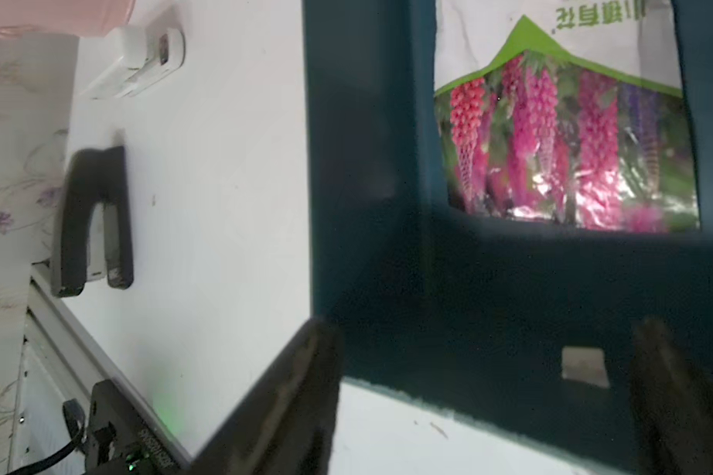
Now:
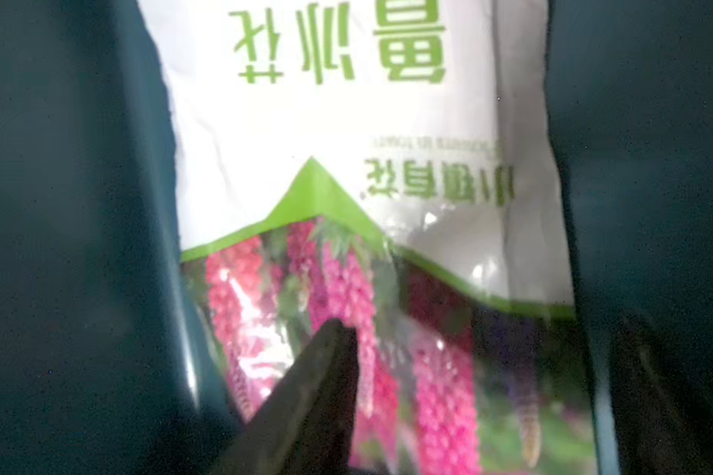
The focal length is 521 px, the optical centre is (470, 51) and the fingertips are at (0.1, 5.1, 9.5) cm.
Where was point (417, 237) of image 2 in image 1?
[585, 50]
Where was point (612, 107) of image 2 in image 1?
out of view
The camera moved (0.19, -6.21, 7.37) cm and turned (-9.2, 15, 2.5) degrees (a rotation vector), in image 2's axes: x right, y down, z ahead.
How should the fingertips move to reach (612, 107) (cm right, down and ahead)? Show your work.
Match in image 1: out of view, so can't triangulate
Depth ≈ 9.5 cm
Right of the camera = (x − centre x) × depth ÷ focal length = (612 − 470) × 9.5 ÷ 521 = 2.6 cm
Down from the camera = (y − centre y) × depth ÷ focal length = (107 − 51) × 9.5 ÷ 521 = 1.0 cm
From the fingertips = (right, down, depth) − fingertips = (2.6, 1.0, 9.5) − (0.1, 5.1, 9.5) = (2.5, -4.1, 0.0) cm
If I closed now, would that point be between the fingertips? no
